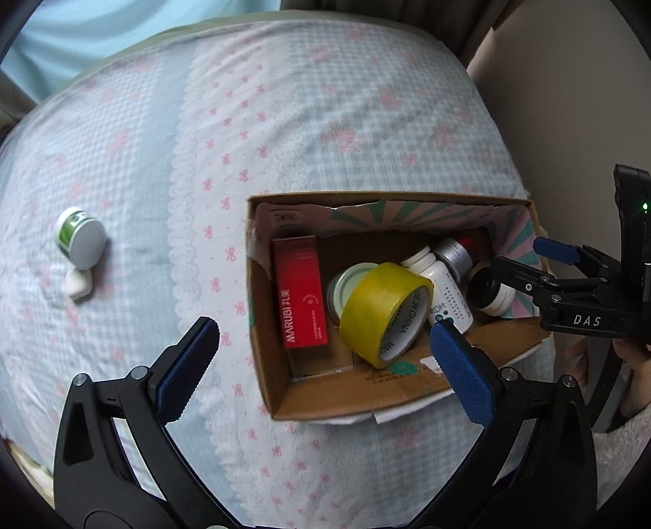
1. What's the actual width across the red carton?
Approximately 40 millimetres
2. What would a ruler say the red carton is, lengthwise?
Approximately 103 millimetres
3. Could you estimate how far the cardboard box at (326, 381) is from the camera?
Approximately 219 millimetres
